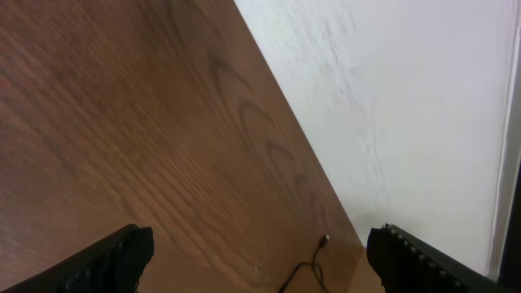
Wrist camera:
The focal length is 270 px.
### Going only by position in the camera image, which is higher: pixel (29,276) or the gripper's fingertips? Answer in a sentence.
In the camera image, the gripper's fingertips appear higher than pixel (29,276).

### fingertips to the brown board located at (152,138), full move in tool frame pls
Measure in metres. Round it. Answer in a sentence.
In the end effector's own frame, reaching the brown board located at (152,138) takes a move of 0.15 meters left, 0.07 meters down and 0.25 meters forward.

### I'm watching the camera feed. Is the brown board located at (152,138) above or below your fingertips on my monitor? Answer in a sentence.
In the image, the brown board located at (152,138) is above the fingertips.

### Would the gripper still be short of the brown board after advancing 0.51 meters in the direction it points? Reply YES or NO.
NO

